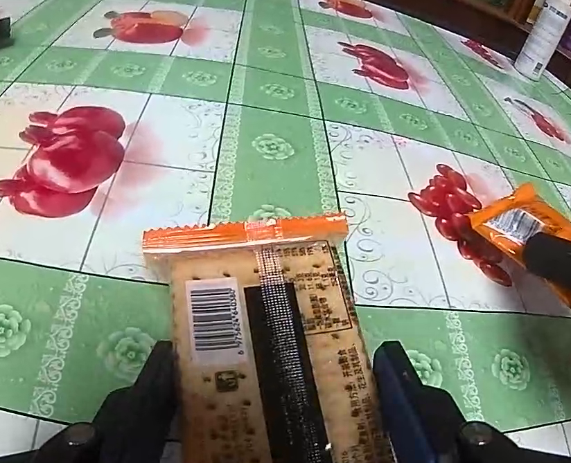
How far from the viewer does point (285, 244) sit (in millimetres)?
138

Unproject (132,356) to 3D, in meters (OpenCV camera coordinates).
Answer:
(-0.051, 0.042, 0.132)

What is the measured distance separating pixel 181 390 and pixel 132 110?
17.8cm

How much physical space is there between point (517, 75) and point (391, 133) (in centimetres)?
40.2

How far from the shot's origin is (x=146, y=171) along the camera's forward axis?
0.195m

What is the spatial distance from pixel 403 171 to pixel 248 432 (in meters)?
0.190

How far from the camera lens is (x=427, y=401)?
0.088 metres

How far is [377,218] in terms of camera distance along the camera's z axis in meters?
0.211

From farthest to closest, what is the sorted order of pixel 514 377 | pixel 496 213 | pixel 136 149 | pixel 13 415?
pixel 136 149, pixel 496 213, pixel 514 377, pixel 13 415

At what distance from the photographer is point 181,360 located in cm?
10.8

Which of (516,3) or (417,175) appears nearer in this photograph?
(417,175)

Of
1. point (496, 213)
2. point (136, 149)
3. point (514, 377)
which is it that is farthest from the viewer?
point (136, 149)

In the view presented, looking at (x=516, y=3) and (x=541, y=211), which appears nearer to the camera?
(x=541, y=211)

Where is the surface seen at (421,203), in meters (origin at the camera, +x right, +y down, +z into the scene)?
(0.076, -0.016, 0.228)

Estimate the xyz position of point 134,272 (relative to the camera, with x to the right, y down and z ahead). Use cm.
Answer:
(-5.8, 1.6, 15.5)

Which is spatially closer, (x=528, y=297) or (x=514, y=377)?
(x=514, y=377)

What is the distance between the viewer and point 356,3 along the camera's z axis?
516 mm

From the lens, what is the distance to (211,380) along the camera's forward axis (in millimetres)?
105

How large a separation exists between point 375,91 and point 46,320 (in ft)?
0.948

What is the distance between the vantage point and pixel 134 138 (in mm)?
210

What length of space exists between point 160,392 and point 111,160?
0.135 m

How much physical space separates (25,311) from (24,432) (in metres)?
0.045

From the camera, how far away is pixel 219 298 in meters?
0.122
